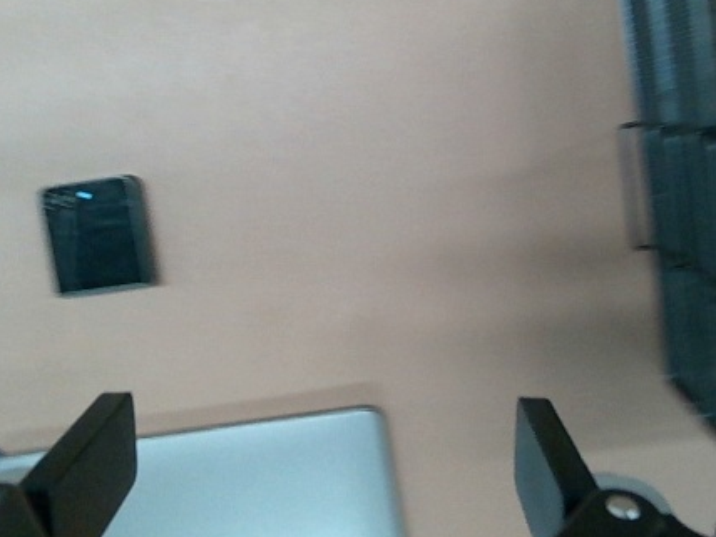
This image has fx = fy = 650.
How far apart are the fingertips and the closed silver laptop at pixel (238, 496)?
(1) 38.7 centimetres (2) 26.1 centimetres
(1)
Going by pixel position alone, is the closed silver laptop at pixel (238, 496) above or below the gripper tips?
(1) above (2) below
(2)
